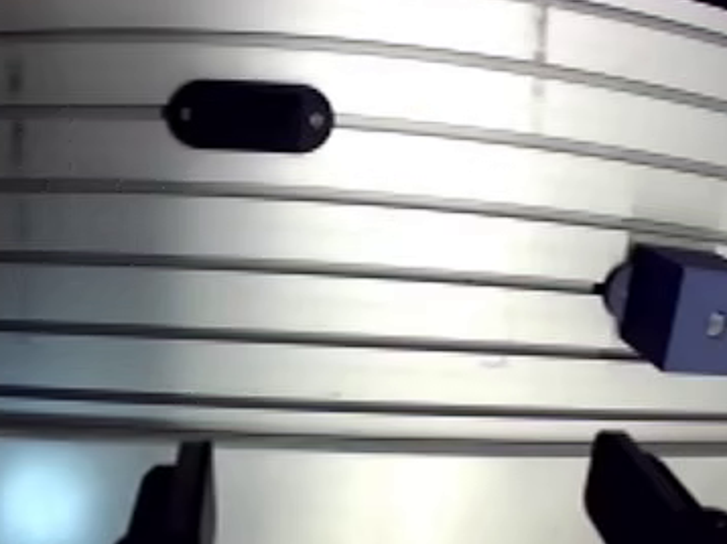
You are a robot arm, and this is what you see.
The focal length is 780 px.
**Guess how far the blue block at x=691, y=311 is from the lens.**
46.5cm

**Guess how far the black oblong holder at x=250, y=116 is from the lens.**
46.7cm

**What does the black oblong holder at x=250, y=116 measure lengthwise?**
10.8cm

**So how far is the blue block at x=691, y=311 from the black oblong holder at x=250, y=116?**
31.7cm

